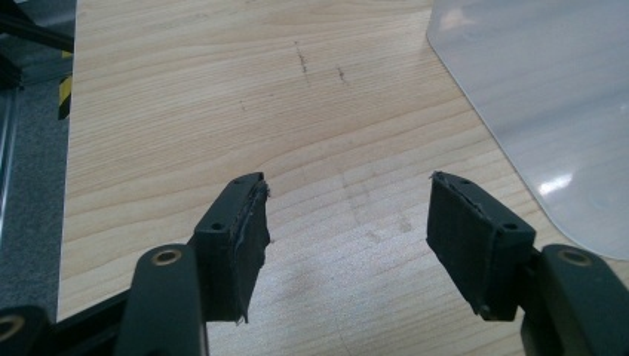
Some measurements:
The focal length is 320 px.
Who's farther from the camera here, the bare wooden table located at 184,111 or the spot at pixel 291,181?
the bare wooden table located at 184,111
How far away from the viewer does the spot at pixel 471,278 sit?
approximately 8.0 centimetres
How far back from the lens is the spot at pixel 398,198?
approximately 16.1 centimetres
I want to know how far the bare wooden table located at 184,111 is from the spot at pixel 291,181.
approximately 8.4 centimetres
